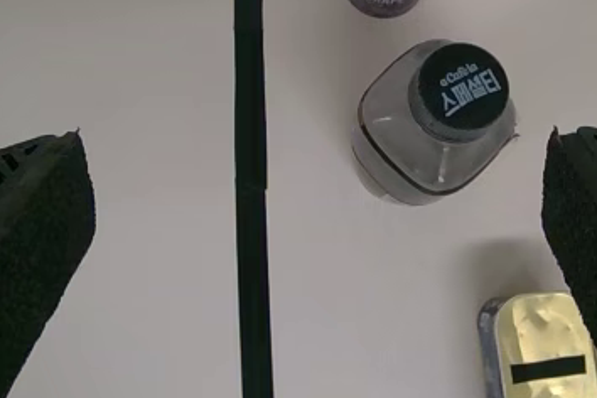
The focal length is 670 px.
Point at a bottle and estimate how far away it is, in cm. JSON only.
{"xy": [434, 125], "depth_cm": 27.2}
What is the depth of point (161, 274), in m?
0.397
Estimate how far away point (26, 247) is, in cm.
8.5
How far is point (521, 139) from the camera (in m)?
0.442
